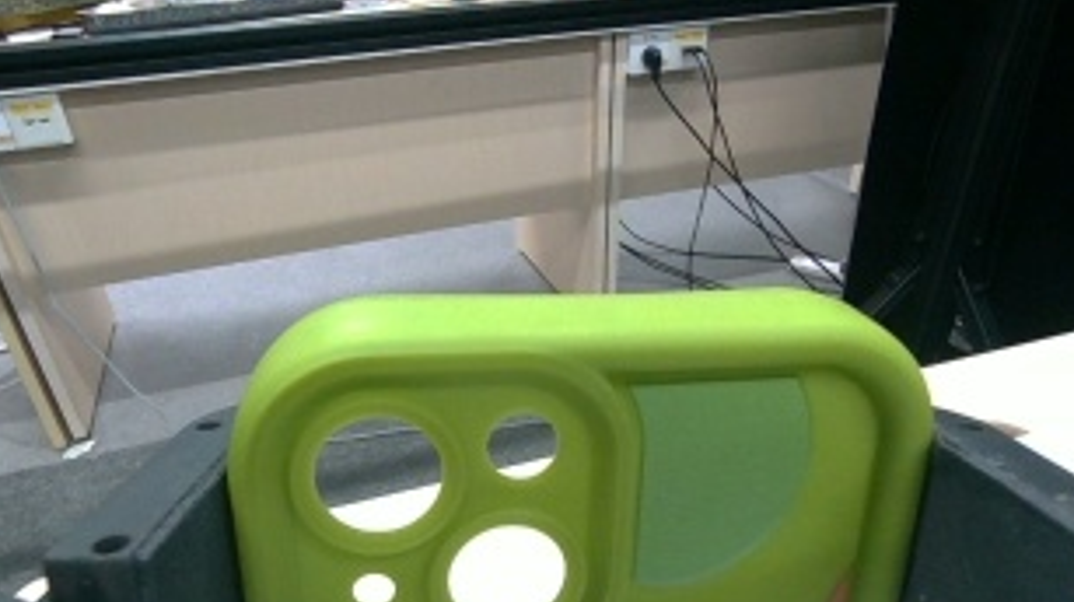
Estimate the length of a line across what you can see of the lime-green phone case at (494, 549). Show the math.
Real size ≈ 7.5 cm
Opposite edges: (239, 549), (907, 549)
Apparent size = 907 - 239 = 668 px
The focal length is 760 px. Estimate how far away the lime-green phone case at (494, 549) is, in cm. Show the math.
Distance = focal length · real size / apparent size = 760 · 7.5 / 668 = 8.5 cm
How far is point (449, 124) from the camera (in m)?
1.50
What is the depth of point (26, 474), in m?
1.49
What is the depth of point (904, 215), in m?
1.33
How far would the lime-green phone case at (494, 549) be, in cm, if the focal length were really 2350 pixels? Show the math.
Distance = focal length · real size / apparent size = 2350 · 7.5 / 668 = 26.4 cm
